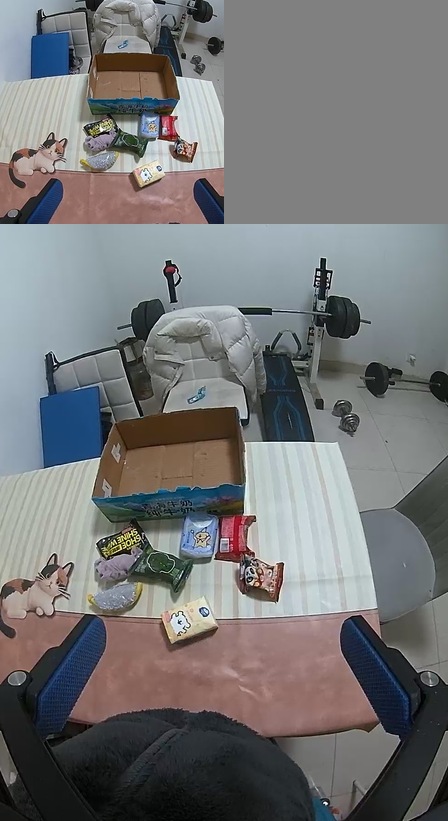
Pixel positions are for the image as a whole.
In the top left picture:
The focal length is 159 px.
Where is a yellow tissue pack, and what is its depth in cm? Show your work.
Pixel: (149, 173)
Opposite edges: (135, 180), (161, 167)
Size in the image = √((161 − 135)² + (180 − 167)²) = 29 px
Actual size ≈ 9.5 cm
Depth = focal length × actual size ÷ size in the image = 159 × 9.5 ÷ 29 = 52.1 cm
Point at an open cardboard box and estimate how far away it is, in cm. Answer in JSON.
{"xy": [131, 108], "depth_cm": 58.2}
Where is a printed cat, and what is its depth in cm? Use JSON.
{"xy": [38, 157], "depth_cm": 53.3}
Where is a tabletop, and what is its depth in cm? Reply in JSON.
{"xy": [28, 112], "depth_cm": 60.8}
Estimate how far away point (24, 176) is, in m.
0.498
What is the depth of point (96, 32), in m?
1.260
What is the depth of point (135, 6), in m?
1.018
